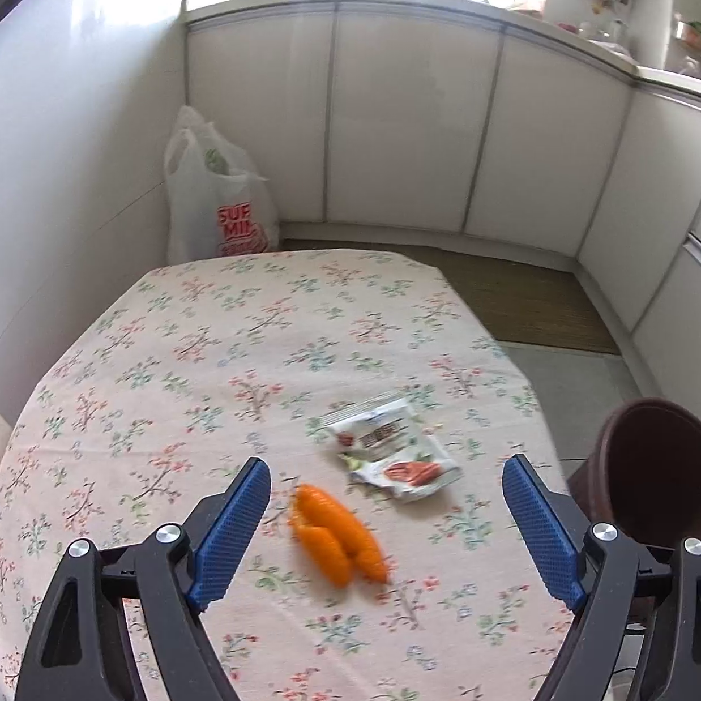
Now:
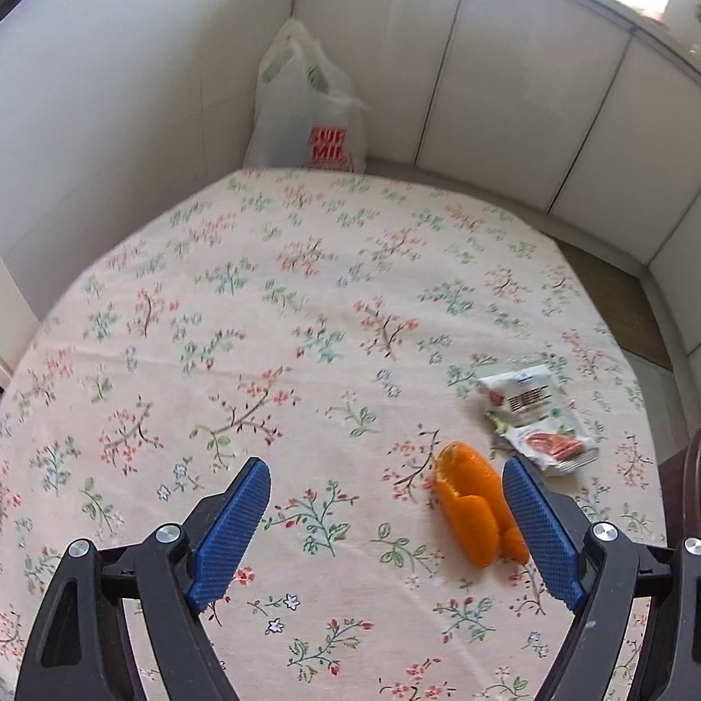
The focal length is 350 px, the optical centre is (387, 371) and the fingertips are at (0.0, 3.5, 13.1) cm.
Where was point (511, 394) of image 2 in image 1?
[360, 433]
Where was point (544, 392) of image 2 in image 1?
[399, 424]
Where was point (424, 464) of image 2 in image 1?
[287, 505]
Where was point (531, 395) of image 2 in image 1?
[384, 430]
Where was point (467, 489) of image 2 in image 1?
[313, 522]
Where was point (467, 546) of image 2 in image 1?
[322, 570]
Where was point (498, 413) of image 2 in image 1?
[351, 452]
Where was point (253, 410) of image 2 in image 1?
[160, 478]
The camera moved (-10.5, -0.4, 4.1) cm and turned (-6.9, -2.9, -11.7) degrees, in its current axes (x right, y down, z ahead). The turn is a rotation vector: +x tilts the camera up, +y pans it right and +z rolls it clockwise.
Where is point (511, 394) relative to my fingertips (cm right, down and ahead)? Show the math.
Same point in image 1: (360, 433)
Lens distortion: small
With the camera's turn undone = (360, 433) rotated by (6.9, 2.9, 11.7) degrees = (370, 386)
Disparity in x = 370 − 511 = -141 px
Pixels from centre = 370 − 387 = -17 px
Depth = (focal length × move right − pixels from centre × move ahead) ÷ disparity = (350 × (-10.5) − (-17) × 4.1) ÷ (-141) = (-3675 − (-69.7)) ÷ (-141) = -3605.3 ÷ (-141) = 25.6 cm
Right of the camera ≈ 9.5 cm
Down from the camera ≈ 1.7 cm
Offset = (right, down, depth) − fingertips = (9.5, 1.7, 25.6) − (0.0, 3.5, 13.1) = (9.5, -1.8, 12.5) cm
Between the fingers? no
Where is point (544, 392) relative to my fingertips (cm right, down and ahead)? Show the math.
Same point in image 1: (399, 424)
Lens distortion: too large to triangulate
Depth ≈ 26.0 cm
Right of the camera ≈ 12.6 cm
Down from the camera ≈ 1.6 cm
Offset = (right, down, depth) − fingertips = (12.6, 1.6, 26.0) − (0.0, 3.5, 13.1) = (12.6, -1.9, 12.9) cm
Between the fingers? no
